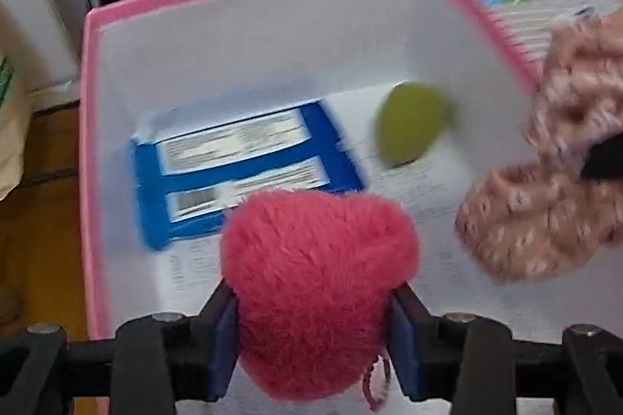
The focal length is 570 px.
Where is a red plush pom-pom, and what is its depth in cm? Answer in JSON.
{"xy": [311, 266], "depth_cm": 13.9}
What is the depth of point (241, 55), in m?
0.340
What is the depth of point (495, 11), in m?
0.446
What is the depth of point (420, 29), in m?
0.348
